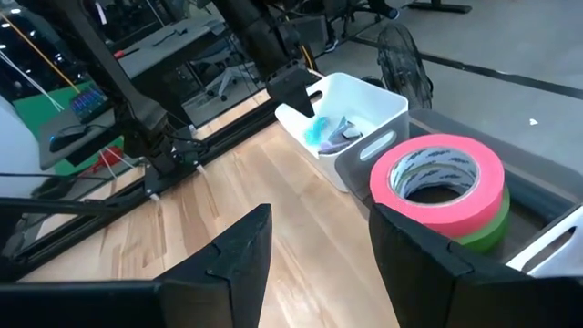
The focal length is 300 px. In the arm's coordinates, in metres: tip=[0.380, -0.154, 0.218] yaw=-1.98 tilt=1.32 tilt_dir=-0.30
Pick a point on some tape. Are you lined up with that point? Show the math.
Tape: pixel (437, 174)
Spot straight below the gripper: below the picture
Error right in the picture ≈ 0.089 m
Error up in the picture ≈ 0.182 m
Picture right, in the arm's axes = (cos(yaw), sin(yaw)) = (cos(-1.98), sin(-1.98)) = (-0.398, -0.917)
Picture up, in the arm's axes = (-sin(yaw), cos(yaw)) = (0.917, -0.398)
Move = error right × picture right + error up × picture up = 0.089 × (-0.398, -0.917) + 0.182 × (0.917, -0.398) = (0.131, -0.154) m
Goal = tip + move = (0.380, -0.154) + (0.131, -0.154) = (0.511, -0.308) m
Length of the move = √(0.131² + (-0.154)²) = 0.202 m
Lined up (within 0.02 m)? 0.202 ≥ 0.02, so no
